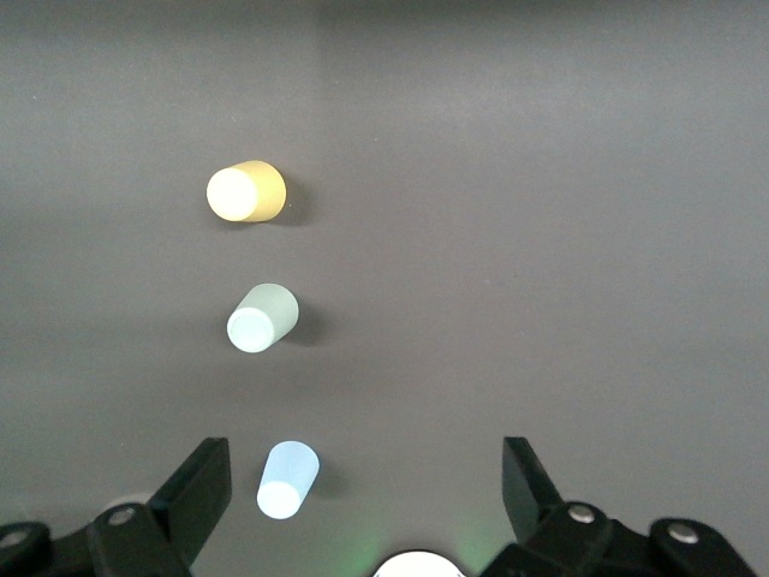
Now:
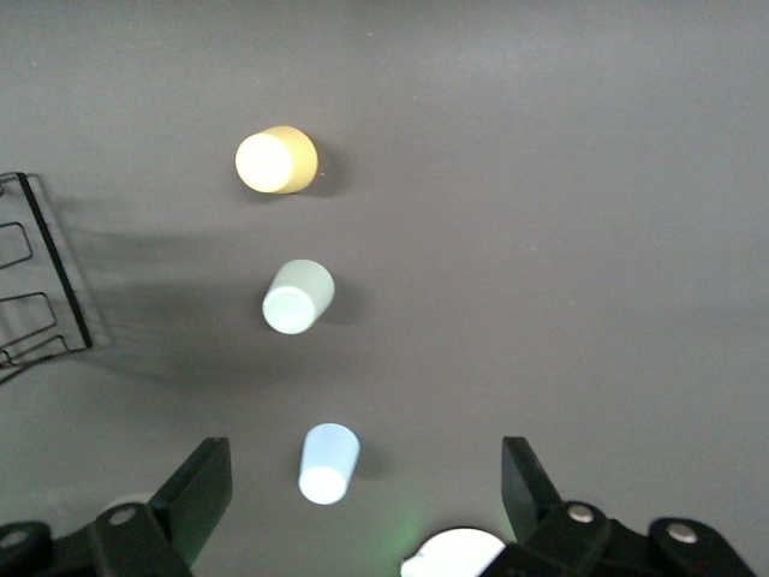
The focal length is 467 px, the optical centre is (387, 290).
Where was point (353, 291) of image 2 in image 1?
[318, 314]
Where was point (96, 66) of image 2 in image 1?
[89, 101]
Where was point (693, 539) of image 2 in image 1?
on the gripper
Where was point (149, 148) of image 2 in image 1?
[133, 176]
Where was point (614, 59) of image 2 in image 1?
[559, 111]
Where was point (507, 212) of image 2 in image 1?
[461, 246]
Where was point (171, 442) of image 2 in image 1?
[139, 454]
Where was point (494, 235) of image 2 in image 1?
[449, 267]
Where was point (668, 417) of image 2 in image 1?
[618, 448]
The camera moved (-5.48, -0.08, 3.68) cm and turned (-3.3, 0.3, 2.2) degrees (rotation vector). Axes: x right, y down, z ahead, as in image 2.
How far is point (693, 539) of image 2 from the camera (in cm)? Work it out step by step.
In image 1: it moves with the camera, so can't triangulate
Depth by eye ~ 9.2 cm
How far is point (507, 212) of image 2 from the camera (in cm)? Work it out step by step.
In image 1: (461, 246)
Lens distortion: small
Corrected for the turn = (461, 246) rotated by (3.3, -0.3, -2.2) degrees = (457, 216)
Shift in x = 457 - 507 = -50 px
Pixels from centre = 457 - 387 = 70 px
Depth = (focal length * move right - pixels from centre * move ahead) / shift = (467 * (-5.48) - 70 * 3.68) / (-50) = (-2559.16 - 257.6) / (-50) = -2816.76 / (-50) = 56.3 cm
